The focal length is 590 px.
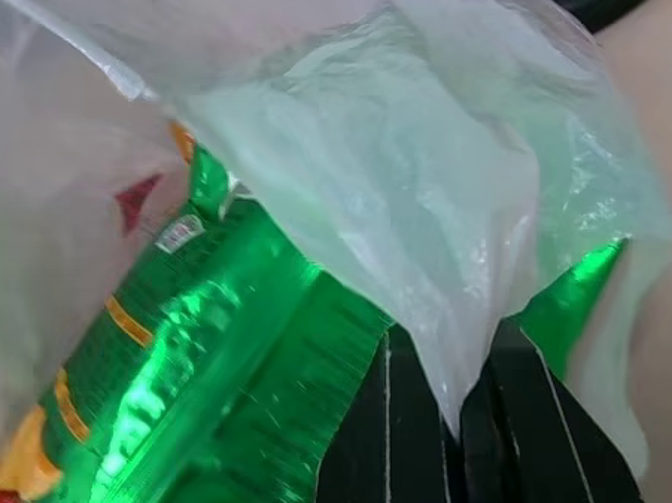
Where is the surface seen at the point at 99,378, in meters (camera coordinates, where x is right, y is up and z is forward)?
(-0.047, -0.025, 0.119)

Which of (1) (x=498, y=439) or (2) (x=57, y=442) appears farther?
(2) (x=57, y=442)

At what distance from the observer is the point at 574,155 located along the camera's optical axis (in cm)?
11.3

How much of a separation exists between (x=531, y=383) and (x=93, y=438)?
0.085 metres

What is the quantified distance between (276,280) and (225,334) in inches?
0.53

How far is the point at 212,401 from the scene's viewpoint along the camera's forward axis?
10.4cm

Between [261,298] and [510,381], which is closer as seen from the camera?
[510,381]

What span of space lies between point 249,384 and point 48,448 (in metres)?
0.047

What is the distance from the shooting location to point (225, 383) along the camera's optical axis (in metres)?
0.105

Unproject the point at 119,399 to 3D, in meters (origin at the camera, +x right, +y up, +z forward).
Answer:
(-0.040, -0.028, 0.112)

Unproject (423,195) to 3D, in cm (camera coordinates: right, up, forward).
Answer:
(1.2, 0.8, 8.2)

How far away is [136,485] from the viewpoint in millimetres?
103

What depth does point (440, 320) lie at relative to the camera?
0.070 meters

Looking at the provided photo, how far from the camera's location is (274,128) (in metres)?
0.098

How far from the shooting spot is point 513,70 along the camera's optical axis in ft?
0.410

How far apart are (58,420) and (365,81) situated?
90mm

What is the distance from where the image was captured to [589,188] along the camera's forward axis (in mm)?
111

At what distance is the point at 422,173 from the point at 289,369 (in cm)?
4.4

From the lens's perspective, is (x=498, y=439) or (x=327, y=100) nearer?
(x=498, y=439)

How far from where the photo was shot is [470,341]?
0.069 metres

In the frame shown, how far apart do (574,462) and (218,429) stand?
0.210 feet
